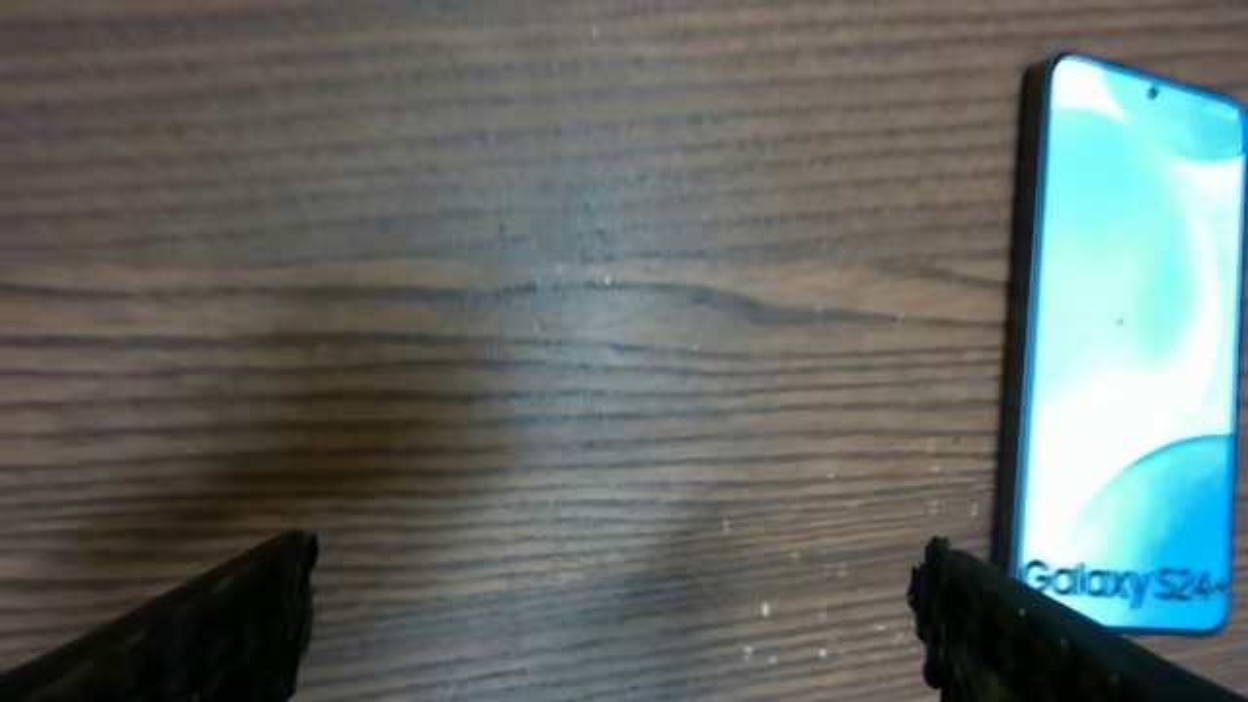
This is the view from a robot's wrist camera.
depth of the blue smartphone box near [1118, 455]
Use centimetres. About 17.2 centimeters
